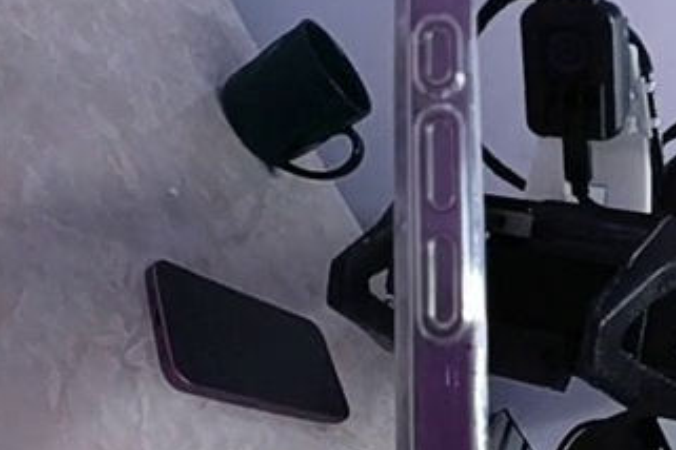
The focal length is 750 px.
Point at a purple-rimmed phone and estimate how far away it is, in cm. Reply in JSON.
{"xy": [439, 165], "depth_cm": 8.9}
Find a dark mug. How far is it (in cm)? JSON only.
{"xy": [297, 97], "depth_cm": 54.0}
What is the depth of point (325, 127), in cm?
55.4
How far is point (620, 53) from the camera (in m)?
0.251
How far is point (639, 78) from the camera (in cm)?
26.3
